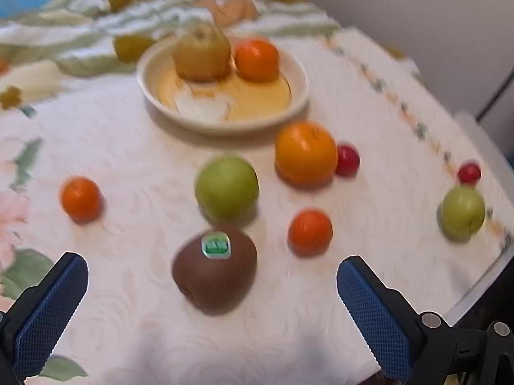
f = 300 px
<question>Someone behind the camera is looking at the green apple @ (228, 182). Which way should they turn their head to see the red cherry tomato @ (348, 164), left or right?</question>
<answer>Right.</answer>
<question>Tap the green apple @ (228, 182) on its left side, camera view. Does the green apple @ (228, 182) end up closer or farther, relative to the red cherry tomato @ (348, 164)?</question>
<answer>Closer.</answer>
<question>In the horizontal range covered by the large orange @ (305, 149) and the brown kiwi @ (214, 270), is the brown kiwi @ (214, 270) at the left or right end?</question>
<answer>Left.</answer>
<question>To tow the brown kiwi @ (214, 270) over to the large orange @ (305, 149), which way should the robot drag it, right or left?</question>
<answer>Right.</answer>
